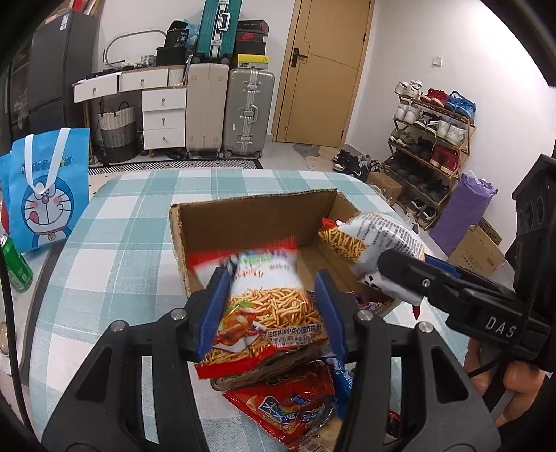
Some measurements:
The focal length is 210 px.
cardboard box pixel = (250, 216)
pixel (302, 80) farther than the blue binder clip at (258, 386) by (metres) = Not in frame.
